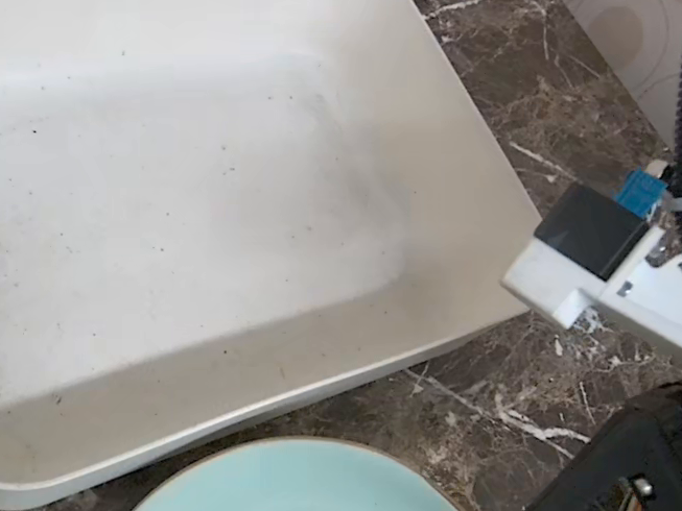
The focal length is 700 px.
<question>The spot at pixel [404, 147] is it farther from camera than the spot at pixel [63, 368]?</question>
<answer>yes</answer>
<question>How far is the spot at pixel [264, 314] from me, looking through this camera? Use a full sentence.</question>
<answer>The range from the camera to the spot at pixel [264, 314] is 41.2 centimeters.</answer>
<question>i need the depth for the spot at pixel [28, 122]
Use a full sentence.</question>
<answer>Relative to the camera, the spot at pixel [28, 122] sits at a depth of 39.5 centimeters.</answer>
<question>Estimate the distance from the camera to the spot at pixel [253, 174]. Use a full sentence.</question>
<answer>The camera sees the spot at pixel [253, 174] at a depth of 46.0 centimeters.</answer>
